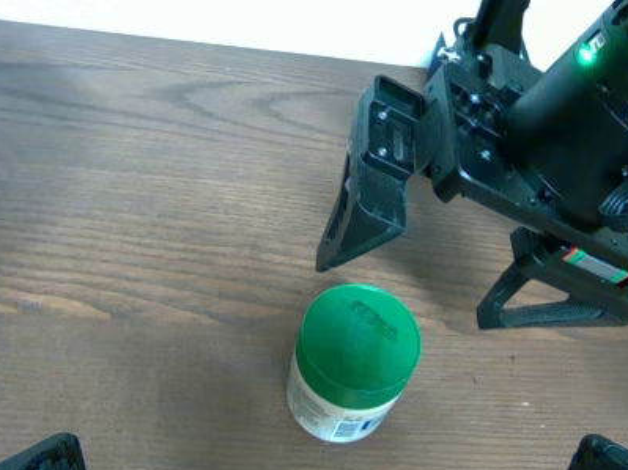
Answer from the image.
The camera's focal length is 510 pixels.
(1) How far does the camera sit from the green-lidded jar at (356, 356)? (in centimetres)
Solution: 27 centimetres
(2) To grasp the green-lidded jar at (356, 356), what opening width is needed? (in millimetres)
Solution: 60 millimetres
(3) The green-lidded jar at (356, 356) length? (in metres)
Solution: 0.10 metres
